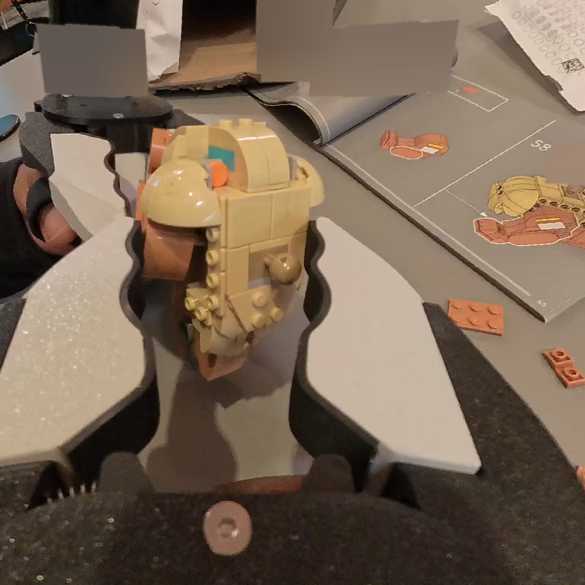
Question: Of the point at (478, 325) and the point at (234, 22), which one is farther from the camera?
Answer: The point at (234, 22).

Question: Find the distance between the point at (465, 506) and the camera. Use cm.
Answer: 6.5 cm.

Question: Estimate the real-world distance between the point at (234, 22) and the point at (573, 258). Use cm.
Answer: 46.7 cm.

Question: i need the depth for the point at (421, 243)
Use cm.
Answer: 26.2 cm.

Question: Can you estimate how far the point at (42, 155) is from the point at (465, 506)? Use cm.
Answer: 18.6 cm.

